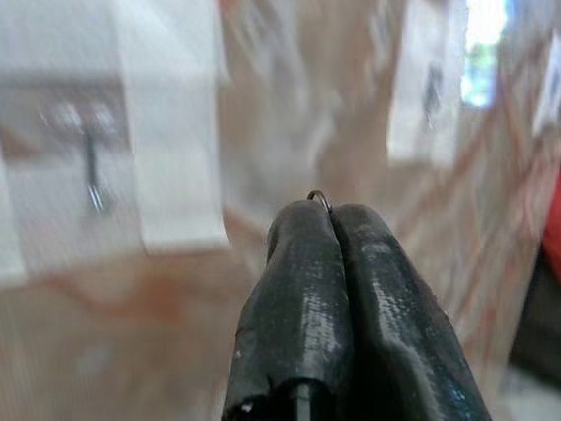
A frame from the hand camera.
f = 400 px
i need the depth for the spot at (132,51)
Round it.
Answer:
12 centimeters
Give the depth of the spot at (130,146) relative to the camera. Round it.
Answer:
13 centimeters
What depth does the camera see the spot at (103,261) at? Round it.
Answer:
14 centimeters
distance camera the spot at (389,271)
Round it.
Answer:
6 centimeters
